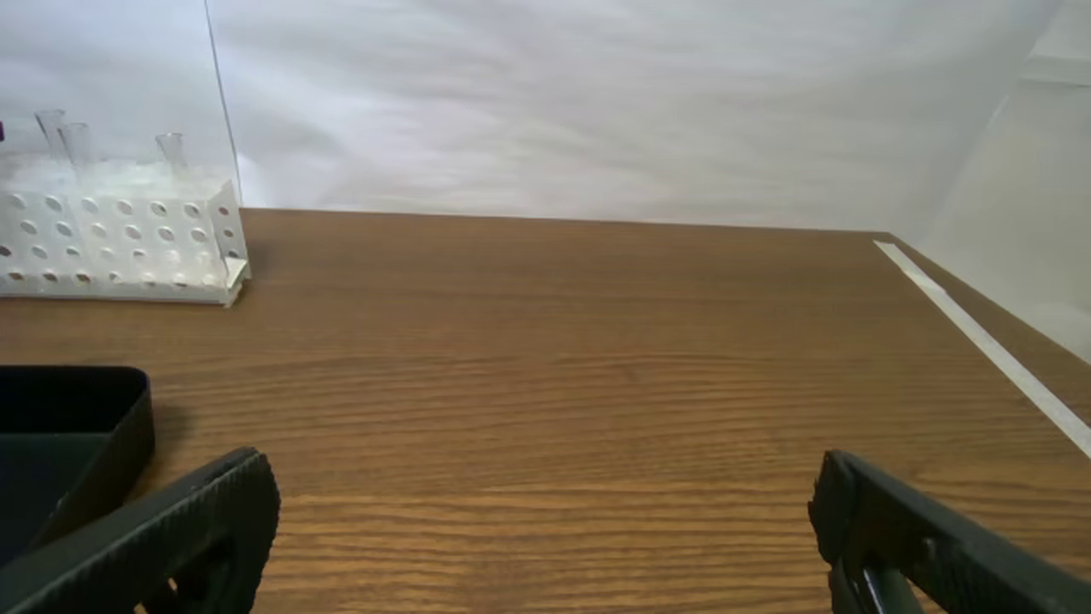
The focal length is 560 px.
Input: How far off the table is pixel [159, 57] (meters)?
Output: 0.145m.
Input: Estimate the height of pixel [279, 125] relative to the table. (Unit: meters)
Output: 0.090m.
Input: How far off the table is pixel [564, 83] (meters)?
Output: 0.151m.
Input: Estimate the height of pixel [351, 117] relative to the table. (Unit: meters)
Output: 0.103m.
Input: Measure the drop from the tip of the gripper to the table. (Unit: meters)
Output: 0.175m.
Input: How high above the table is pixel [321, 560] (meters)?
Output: 0.000m.
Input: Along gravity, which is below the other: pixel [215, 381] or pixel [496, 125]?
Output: Pixel [215, 381].
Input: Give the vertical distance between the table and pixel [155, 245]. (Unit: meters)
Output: 0.048m.
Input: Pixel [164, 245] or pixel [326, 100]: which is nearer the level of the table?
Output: Pixel [164, 245].
